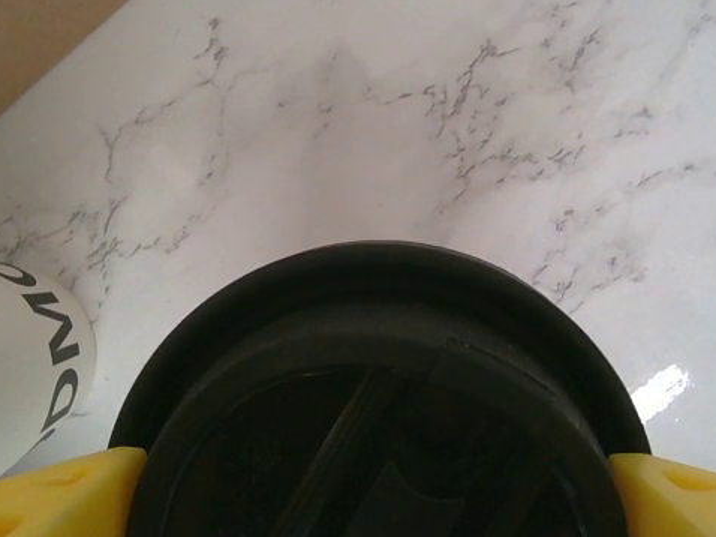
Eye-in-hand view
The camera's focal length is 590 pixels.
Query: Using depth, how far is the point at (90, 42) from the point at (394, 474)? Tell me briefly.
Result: 183 mm or so.
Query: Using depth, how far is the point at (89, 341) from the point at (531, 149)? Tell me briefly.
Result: 162 mm or so.
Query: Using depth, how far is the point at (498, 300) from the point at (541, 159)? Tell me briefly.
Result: 106 mm or so.
